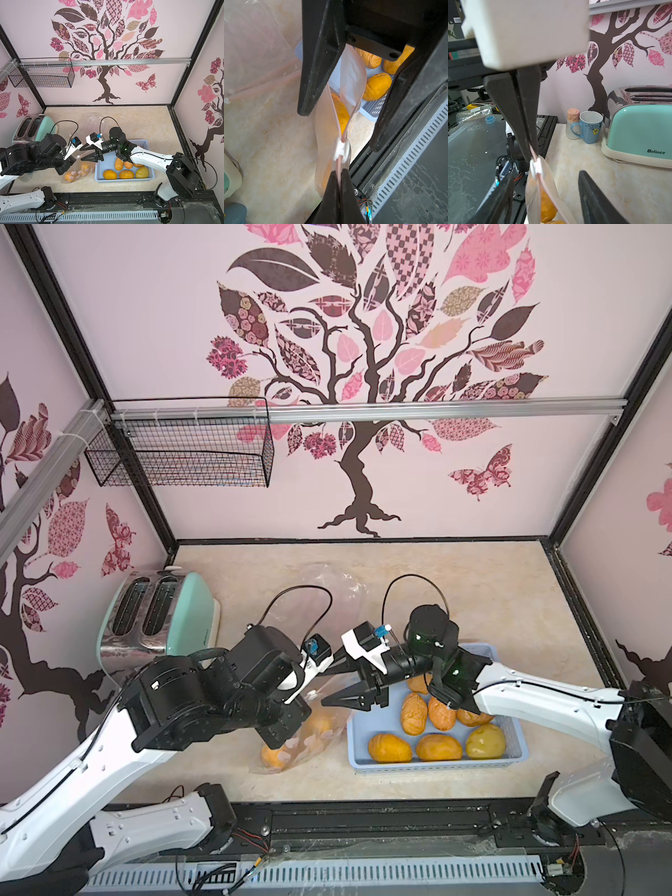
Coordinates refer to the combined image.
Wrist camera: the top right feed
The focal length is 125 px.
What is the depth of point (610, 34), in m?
0.462
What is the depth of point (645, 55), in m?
0.460
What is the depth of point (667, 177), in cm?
36.1
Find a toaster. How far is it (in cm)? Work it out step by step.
Pixel: (662, 133)
Edge pixels: (657, 166), (668, 86)
Apparent span = √((668 − 657)² + (166 − 86)²) = 81 px
Real span ≈ 23.8 cm
Distance from the camera = focal length × real span / apparent span = 125 × 23.8 / 81 = 36.7 cm
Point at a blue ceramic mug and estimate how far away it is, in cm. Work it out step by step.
Pixel: (588, 127)
Edge pixels: (580, 137), (599, 113)
Apparent span = √((599 − 580)² + (137 − 113)²) = 31 px
Real span ≈ 11.3 cm
Distance from the camera = focal length × real span / apparent span = 125 × 11.3 / 31 = 45.6 cm
